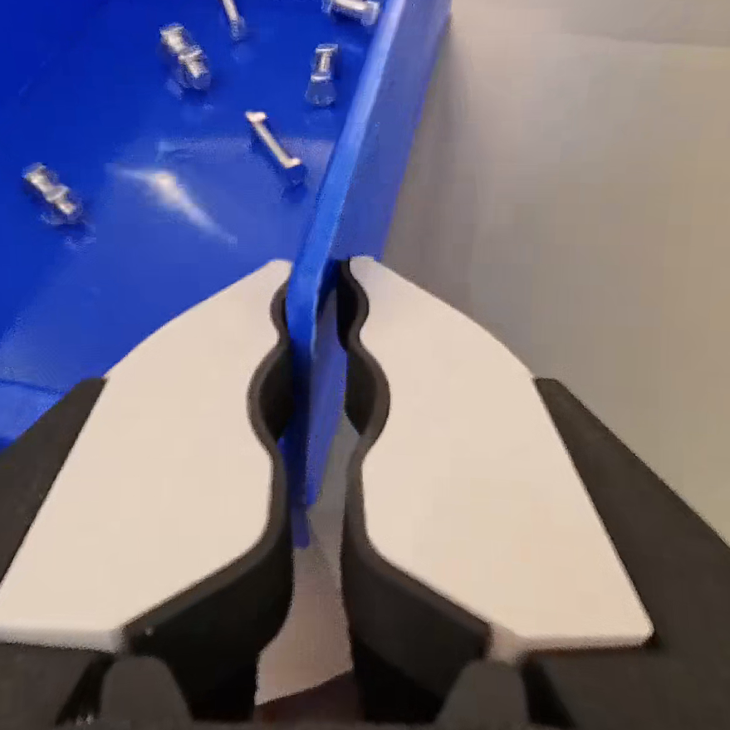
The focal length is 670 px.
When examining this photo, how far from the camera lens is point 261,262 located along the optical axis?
9.27 inches

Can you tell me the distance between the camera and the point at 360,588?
7.6cm

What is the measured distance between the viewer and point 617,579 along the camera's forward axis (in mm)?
72

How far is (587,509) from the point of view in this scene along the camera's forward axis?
0.259ft

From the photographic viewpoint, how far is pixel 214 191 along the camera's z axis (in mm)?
256

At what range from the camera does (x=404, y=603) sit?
70 mm
